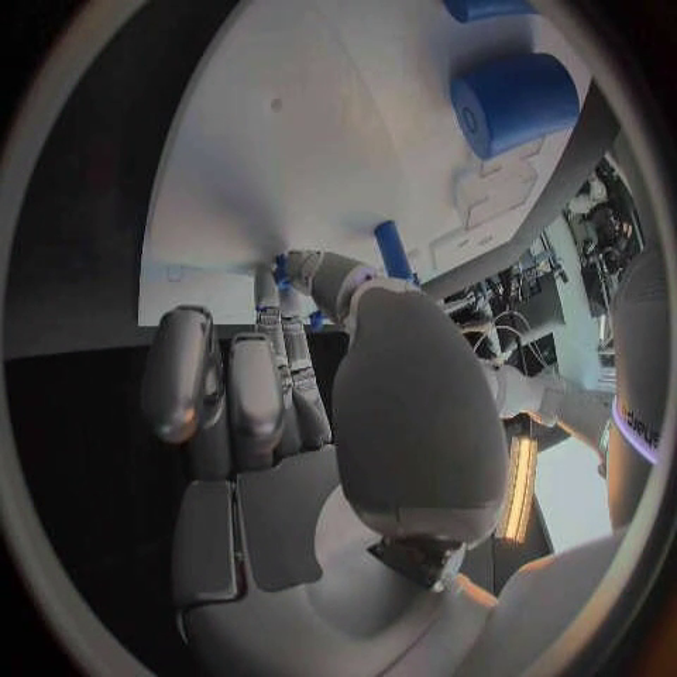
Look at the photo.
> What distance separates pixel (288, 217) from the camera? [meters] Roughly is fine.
0.10
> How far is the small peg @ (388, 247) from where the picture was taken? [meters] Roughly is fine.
0.12
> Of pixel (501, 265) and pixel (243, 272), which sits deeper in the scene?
pixel (501, 265)
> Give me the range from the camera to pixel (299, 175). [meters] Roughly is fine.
0.08
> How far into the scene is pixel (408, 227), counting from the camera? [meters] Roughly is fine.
0.15
